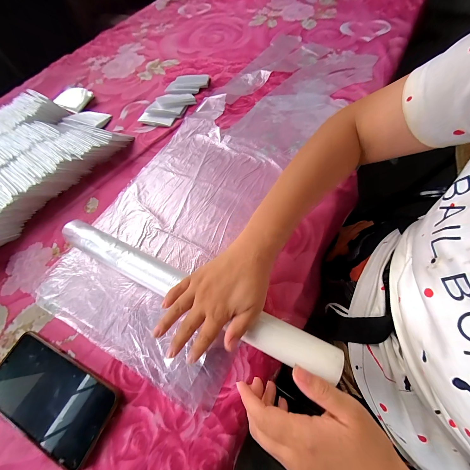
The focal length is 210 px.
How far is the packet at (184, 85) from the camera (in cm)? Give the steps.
Opposite edges: (167, 86), (208, 85)
True span: about 10.5 cm
Apparent span = sqrt((208 - 167)^2 + (86 - 85)^2) = 41 px
Depth = focal length * true span / apparent span = 210 * 10.5 / 41 = 53.8 cm
